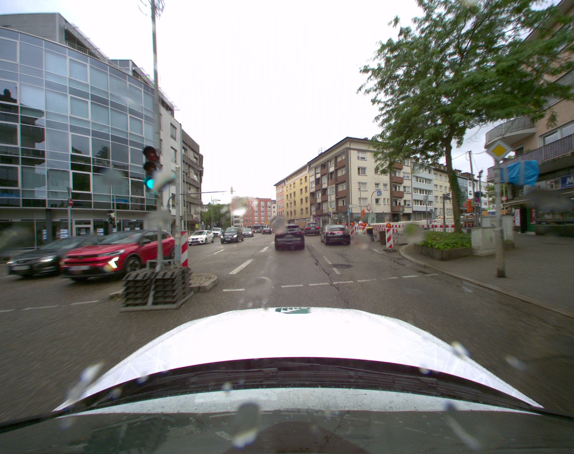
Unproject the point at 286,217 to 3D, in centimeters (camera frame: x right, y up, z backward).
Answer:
(5, 306, -7280)

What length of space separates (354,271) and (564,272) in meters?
5.10

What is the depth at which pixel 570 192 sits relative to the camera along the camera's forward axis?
411 inches

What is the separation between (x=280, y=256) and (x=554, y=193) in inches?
588

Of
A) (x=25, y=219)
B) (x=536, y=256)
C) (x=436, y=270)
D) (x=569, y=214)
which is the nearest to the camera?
(x=436, y=270)

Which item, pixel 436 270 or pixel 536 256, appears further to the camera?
pixel 536 256

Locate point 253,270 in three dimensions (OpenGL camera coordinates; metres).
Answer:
(-1.14, -1.48, -7.51)

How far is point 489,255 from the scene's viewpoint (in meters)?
7.81

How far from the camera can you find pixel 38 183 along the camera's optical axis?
55.0 feet

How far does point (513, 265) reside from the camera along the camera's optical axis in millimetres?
6404

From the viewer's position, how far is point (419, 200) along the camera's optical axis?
49.1 meters

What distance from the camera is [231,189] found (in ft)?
79.6

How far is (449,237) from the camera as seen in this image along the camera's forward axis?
352 inches

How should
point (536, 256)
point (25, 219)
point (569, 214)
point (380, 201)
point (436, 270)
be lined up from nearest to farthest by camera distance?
point (436, 270) < point (536, 256) < point (569, 214) < point (25, 219) < point (380, 201)

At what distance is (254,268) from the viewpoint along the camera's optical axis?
7966 millimetres

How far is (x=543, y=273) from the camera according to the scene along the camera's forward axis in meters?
5.47

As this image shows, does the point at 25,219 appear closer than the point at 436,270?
No

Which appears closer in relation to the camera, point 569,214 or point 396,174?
point 569,214

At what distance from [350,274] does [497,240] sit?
21.3ft

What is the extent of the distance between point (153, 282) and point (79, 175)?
22215 millimetres

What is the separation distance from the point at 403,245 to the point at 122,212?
24288mm

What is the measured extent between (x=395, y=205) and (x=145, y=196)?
4354 centimetres

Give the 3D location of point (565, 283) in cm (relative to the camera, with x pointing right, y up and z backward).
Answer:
(609, -122, -467)
